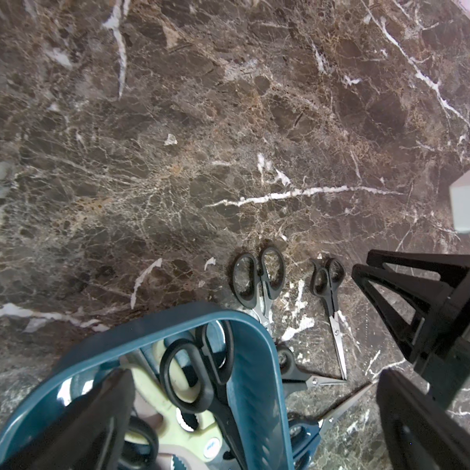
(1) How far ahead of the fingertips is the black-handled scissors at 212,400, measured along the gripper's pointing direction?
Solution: 7 cm
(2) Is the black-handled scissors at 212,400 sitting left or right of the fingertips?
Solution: left
